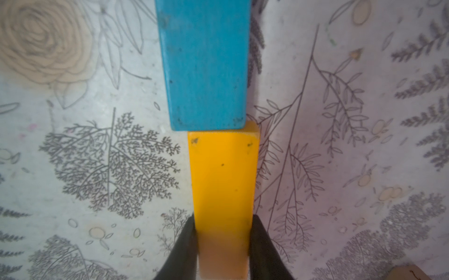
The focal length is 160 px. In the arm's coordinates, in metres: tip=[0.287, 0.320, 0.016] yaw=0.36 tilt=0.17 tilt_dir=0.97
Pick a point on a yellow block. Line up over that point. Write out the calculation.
Yellow block: at (222, 174)
Spot straight below the gripper: (222, 226)
Error right in the picture ≈ -0.001 m
Error up in the picture ≈ 0.042 m
Picture right, in the arm's axes = (cos(yaw), sin(yaw)) = (cos(0.36), sin(0.36)) = (0.936, 0.352)
Picture up, in the arm's axes = (-sin(yaw), cos(yaw)) = (-0.352, 0.936)
Move = error right × picture right + error up × picture up = -0.001 × (0.936, 0.352) + 0.042 × (-0.352, 0.936) = (-0.016, 0.039) m
New position = tip + move = (0.287, 0.320) + (-0.016, 0.039) = (0.271, 0.359) m
Length of the move = √((-0.016)² + 0.039²) = 0.042 m
Already lined up (within 0.02 m)? 0.042 ≥ 0.02, so no
